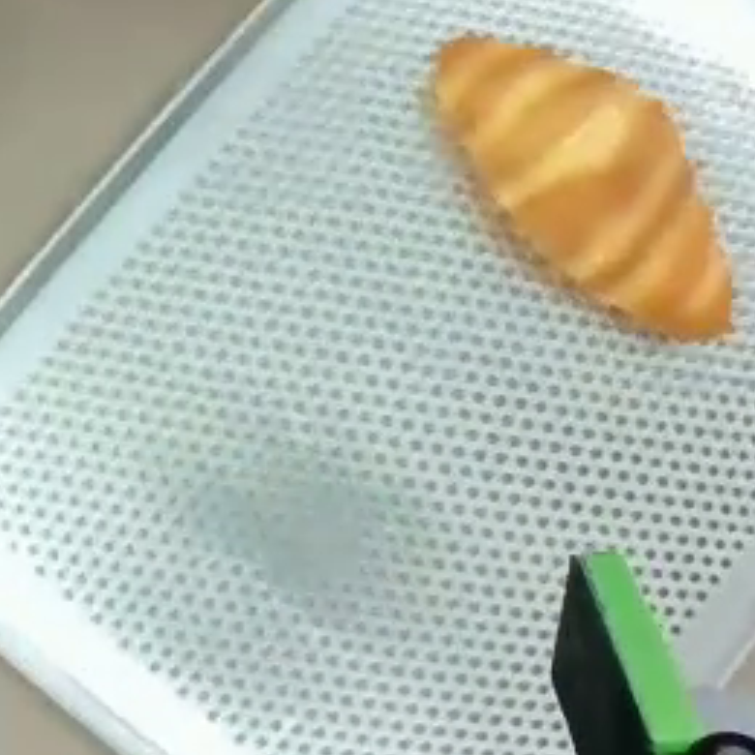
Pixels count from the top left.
Question: What's smaller in real life, the perforated metal tray at 262,468 or the bread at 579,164?
Answer: bread

Question: The direction from the bread to the perforated metal tray at 262,468 in the image: down or up?
Answer: down

Question: To get the bread over to the perforated metal tray at 262,468, would it have to go right or left in the image?
Answer: left

